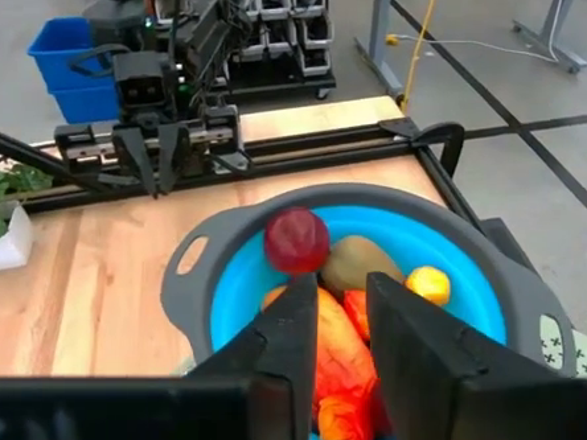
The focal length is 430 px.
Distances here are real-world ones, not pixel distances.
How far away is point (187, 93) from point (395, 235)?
0.368 meters

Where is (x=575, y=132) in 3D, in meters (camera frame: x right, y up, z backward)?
(1.478, 0.457, -2.201)

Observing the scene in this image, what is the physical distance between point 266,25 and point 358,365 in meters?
2.222

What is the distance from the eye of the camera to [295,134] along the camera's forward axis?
2.515ft

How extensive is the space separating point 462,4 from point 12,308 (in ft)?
12.767

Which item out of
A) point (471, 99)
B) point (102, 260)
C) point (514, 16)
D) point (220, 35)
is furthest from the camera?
point (514, 16)

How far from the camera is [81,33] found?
91.28 inches

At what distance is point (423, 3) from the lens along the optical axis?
139.51 inches

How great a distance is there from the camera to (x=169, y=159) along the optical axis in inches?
16.85

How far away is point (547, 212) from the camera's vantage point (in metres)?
1.810

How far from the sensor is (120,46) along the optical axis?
43.3 cm

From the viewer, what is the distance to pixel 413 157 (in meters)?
0.718

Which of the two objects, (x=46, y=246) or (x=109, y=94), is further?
(x=109, y=94)

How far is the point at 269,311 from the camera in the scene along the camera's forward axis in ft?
0.264

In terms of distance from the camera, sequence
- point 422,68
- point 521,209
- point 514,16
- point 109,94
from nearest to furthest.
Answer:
point 521,209 → point 109,94 → point 422,68 → point 514,16

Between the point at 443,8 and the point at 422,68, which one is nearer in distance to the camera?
the point at 422,68

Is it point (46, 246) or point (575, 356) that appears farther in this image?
point (46, 246)

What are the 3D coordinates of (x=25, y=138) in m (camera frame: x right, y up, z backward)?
(-1.396, 0.427, -2.223)

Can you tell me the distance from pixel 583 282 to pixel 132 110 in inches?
66.63

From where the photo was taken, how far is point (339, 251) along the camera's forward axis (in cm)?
30.8

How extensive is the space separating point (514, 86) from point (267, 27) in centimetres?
153.3

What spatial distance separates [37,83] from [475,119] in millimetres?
2613

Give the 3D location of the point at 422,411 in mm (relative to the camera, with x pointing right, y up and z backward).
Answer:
(21, -31, -70)
